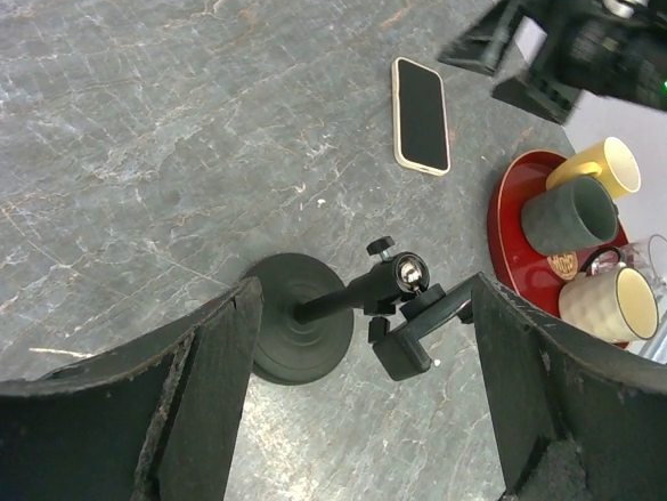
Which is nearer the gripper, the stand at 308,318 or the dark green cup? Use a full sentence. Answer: Comparing the dark green cup with the stand at 308,318, the fingertips are nearer to the stand.
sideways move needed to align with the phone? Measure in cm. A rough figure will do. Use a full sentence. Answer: The left/right gap between the gripper fingers and the phone measures 6 cm to the right.
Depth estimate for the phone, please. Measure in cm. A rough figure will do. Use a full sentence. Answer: The scene depth at the phone is 55 cm.
